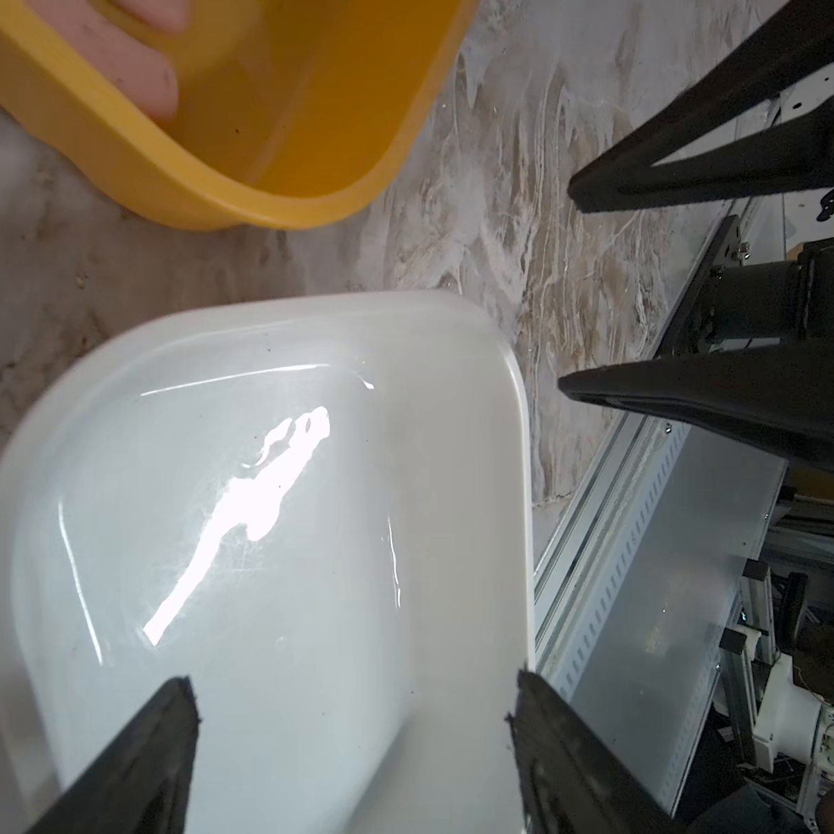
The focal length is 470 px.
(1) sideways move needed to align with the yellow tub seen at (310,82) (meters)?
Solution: left: 0.016 m
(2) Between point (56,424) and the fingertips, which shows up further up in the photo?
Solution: point (56,424)
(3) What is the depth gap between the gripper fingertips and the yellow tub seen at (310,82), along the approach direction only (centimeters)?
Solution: ~14.2 cm
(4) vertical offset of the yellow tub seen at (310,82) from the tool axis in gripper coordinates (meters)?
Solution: up: 0.118 m
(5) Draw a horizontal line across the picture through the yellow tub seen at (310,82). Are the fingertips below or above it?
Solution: below
